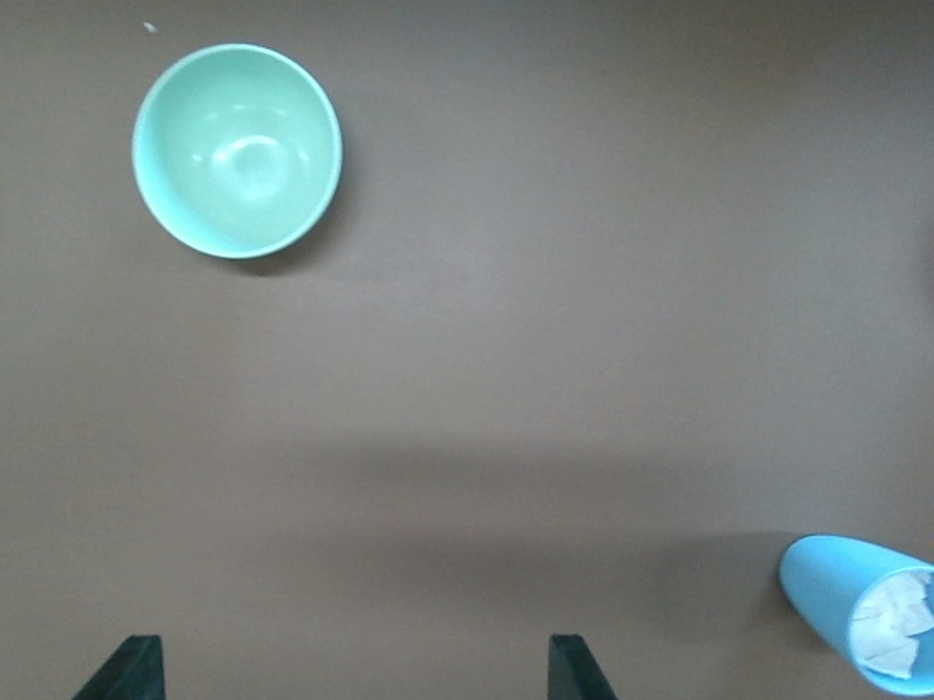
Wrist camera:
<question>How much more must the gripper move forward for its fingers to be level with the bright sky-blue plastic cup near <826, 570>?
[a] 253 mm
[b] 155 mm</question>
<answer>a</answer>
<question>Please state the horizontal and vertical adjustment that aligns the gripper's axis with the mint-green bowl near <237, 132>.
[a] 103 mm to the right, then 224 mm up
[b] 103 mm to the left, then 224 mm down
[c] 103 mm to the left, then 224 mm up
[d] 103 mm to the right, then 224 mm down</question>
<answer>c</answer>
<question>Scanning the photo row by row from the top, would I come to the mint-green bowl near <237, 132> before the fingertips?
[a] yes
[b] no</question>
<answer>a</answer>
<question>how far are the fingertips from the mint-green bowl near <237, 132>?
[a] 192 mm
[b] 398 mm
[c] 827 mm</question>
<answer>b</answer>
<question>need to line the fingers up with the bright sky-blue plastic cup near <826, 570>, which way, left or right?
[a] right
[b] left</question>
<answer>a</answer>
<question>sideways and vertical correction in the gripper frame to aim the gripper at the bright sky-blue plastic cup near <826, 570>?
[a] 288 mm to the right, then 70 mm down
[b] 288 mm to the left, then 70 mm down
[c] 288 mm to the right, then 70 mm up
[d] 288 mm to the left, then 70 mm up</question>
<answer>a</answer>
